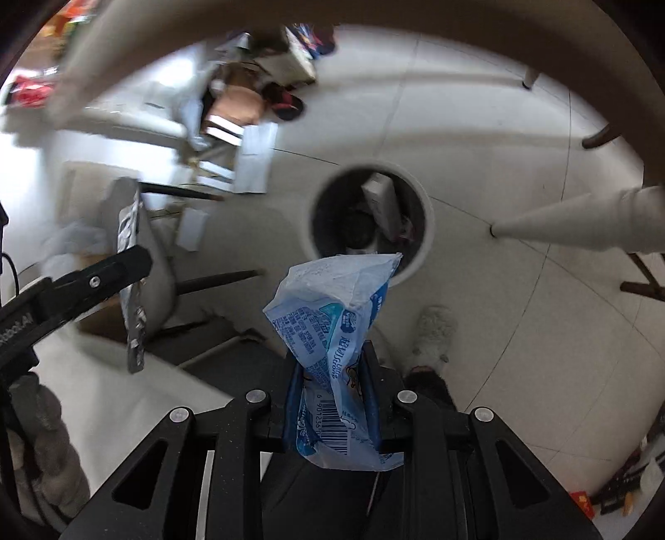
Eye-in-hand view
Q: What's the depth of the point at (x=166, y=241) in this frame?
A: Its depth is about 94.1 centimetres.
Q: What's the depth to the point at (x=545, y=266)?
A: It's about 56.2 centimetres away.
Q: What's the depth of the point at (x=153, y=205) in this frame?
A: That's 79.6 centimetres.
Q: Which is further off, the point at (x=493, y=359) or the point at (x=189, y=202)?
A: The farther one is the point at (x=189, y=202).
Q: How far would I have to move to get from the point at (x=153, y=205) to the point at (x=166, y=241) in a straight line?
A: Just about 19.2 centimetres.
